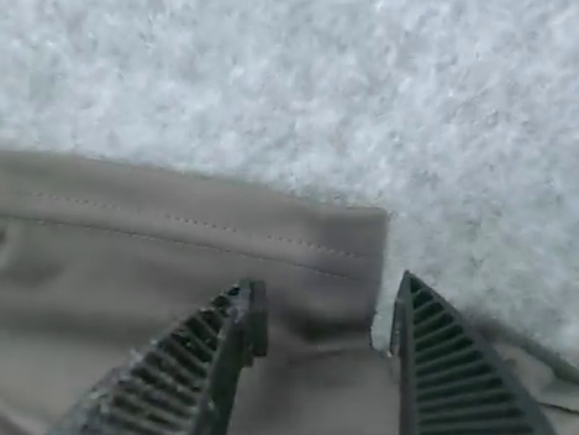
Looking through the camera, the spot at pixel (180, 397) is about 95 mm away.
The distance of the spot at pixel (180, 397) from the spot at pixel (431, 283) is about 80 mm.
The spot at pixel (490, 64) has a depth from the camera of 134 mm.
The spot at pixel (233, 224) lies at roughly 149 mm from the camera.
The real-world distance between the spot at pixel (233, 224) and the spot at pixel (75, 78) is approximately 53 mm.
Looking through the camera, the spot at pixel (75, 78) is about 141 mm away.
